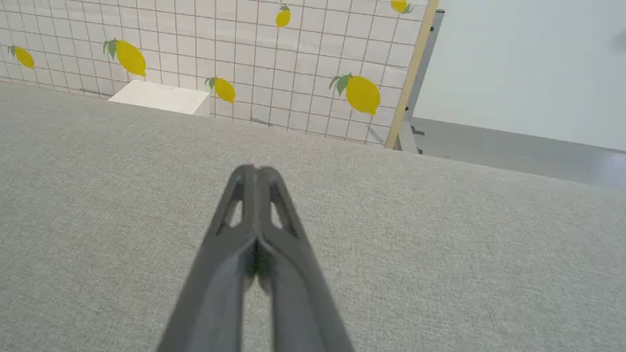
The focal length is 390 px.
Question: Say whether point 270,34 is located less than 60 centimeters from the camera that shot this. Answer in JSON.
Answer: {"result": false}

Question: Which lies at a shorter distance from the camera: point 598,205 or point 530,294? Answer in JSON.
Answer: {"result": "point 530,294"}

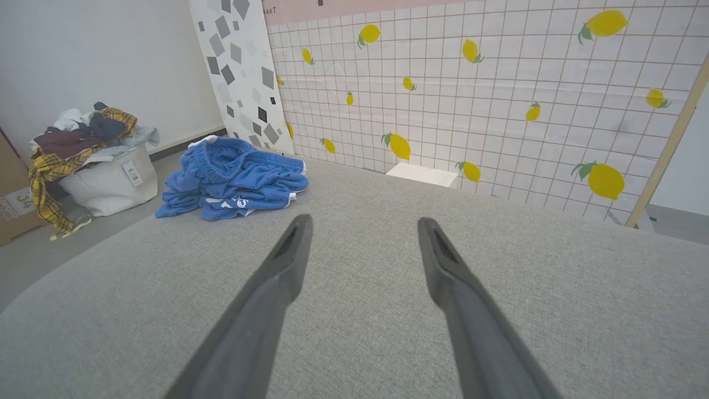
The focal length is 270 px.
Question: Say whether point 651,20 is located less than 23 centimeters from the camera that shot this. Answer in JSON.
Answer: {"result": false}

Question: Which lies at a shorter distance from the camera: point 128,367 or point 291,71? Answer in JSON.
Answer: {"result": "point 128,367"}

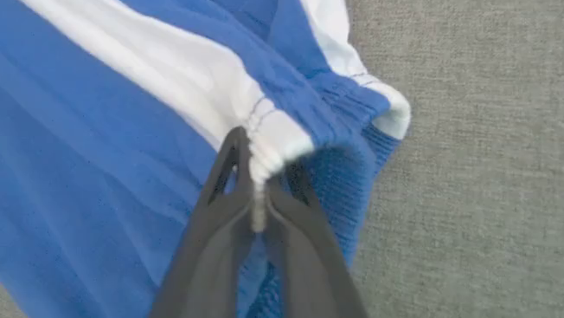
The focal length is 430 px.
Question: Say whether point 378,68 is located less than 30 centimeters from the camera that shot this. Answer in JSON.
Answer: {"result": true}

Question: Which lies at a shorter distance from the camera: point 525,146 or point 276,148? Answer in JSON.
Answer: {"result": "point 276,148"}

